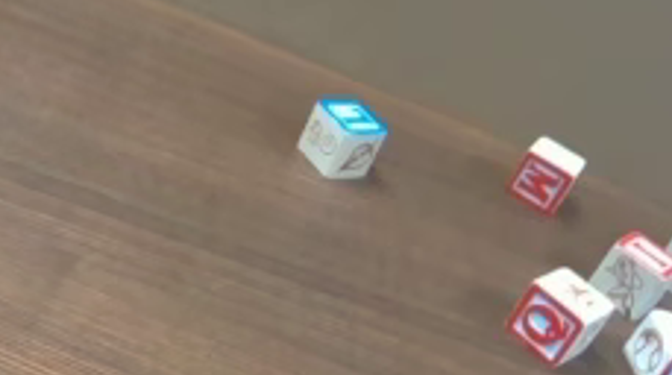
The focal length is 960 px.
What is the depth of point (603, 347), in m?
0.455
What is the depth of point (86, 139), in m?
0.459
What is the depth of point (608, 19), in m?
0.588
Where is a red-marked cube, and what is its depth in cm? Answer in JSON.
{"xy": [559, 317], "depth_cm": 42.5}
